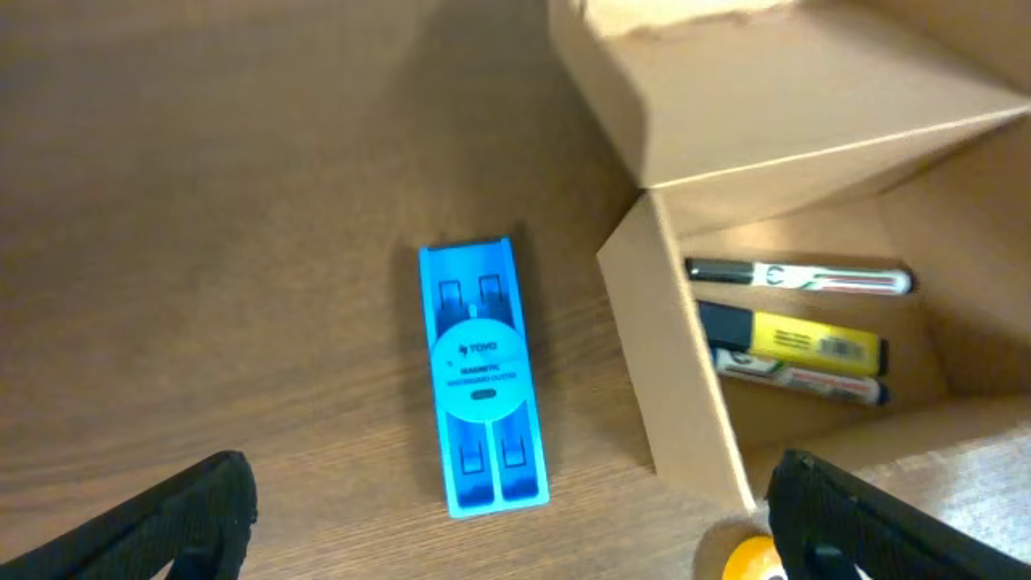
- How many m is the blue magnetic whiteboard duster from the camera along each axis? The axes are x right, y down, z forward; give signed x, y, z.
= (-0.015, 0.069, 0.272)
